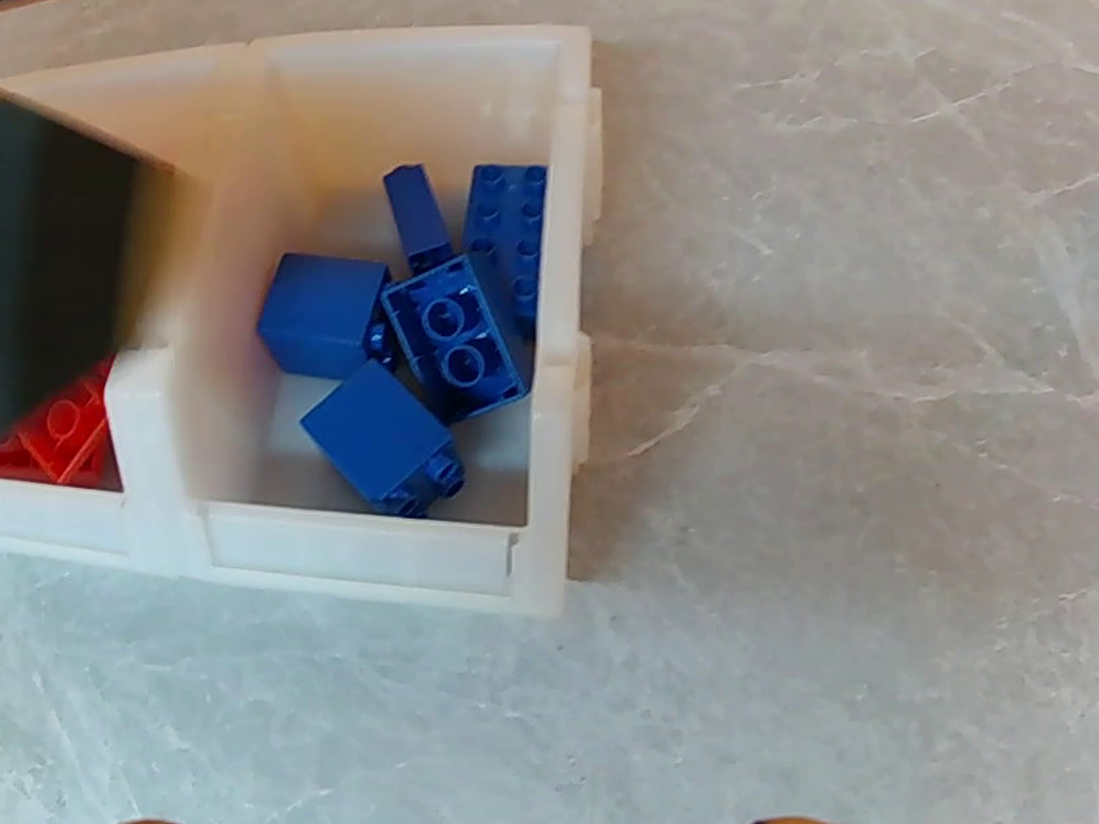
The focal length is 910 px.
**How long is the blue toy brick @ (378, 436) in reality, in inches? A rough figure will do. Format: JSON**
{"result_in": 2}

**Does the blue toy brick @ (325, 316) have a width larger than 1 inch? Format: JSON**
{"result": true}

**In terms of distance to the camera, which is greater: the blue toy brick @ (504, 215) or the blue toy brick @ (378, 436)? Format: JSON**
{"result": "blue toy brick @ (504, 215)"}

